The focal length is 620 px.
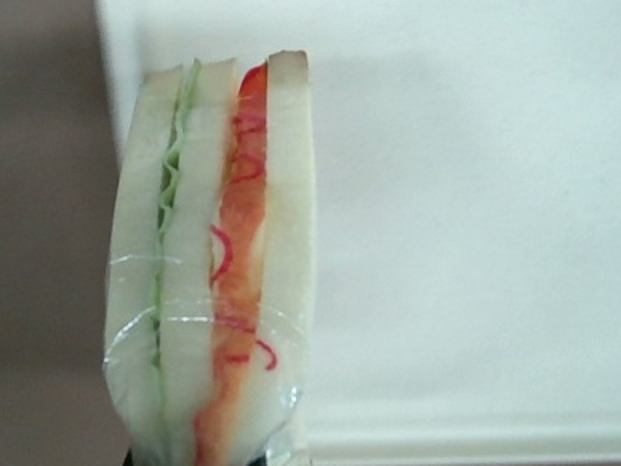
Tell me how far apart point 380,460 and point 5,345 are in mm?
189

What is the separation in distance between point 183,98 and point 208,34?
0.079 m

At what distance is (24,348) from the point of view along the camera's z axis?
27.8cm

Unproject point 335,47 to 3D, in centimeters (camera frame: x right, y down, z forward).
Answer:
(0.9, -6.9, 23.2)

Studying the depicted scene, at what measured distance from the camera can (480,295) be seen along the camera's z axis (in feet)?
0.908

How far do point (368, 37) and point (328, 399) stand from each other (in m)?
0.163

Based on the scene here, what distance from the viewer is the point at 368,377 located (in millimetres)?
290

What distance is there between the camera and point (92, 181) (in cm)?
24.9

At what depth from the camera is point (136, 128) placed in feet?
0.504

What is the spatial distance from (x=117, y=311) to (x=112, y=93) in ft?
0.440

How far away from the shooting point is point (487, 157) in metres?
0.253

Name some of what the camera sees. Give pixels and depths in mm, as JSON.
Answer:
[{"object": "sandwich", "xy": [208, 330], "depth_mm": 125}]

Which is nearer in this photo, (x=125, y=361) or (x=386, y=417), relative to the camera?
(x=125, y=361)

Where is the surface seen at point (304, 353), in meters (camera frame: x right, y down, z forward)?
(-0.001, 0.025, 0.130)

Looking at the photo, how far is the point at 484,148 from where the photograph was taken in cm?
25.1

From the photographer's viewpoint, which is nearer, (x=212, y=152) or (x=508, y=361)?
(x=212, y=152)

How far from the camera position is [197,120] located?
15.3 cm

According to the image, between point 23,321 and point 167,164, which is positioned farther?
point 23,321
